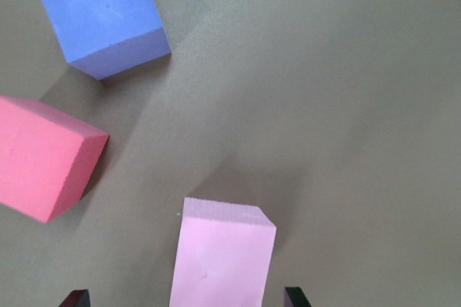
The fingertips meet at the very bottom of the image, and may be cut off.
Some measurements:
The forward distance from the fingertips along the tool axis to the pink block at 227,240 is 0.045 meters.
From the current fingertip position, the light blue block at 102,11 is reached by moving 0.049 meters to the left, 0.148 meters up and 0.038 meters forward.
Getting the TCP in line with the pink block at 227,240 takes 0.023 meters to the right and 0.013 meters up.
